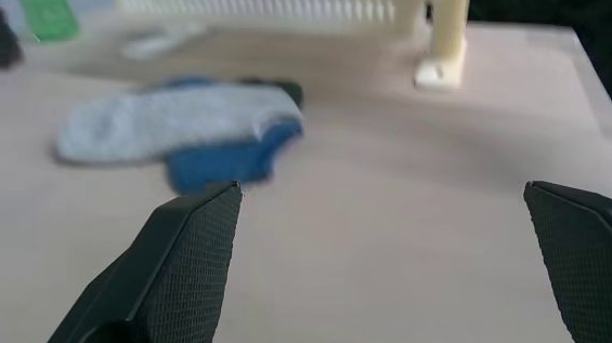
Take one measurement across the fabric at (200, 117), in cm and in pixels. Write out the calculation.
True size ~ 19.2 cm
Edge pixels: (57, 138), (294, 104)
Size in pixels = sqrt((294 - 57)**2 + (138 - 104)**2) = 239 px
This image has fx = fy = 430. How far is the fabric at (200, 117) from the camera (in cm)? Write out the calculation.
Distance from the camera = focal length * true size / size in pixels = 430 * 19.2 / 239 = 34.5 cm
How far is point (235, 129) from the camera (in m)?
0.314
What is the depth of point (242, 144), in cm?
31.0
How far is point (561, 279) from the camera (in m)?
0.087
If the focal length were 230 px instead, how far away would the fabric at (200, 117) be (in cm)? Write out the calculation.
Distance from the camera = focal length * true size / size in pixels = 230 * 19.2 / 239 = 18.5 cm
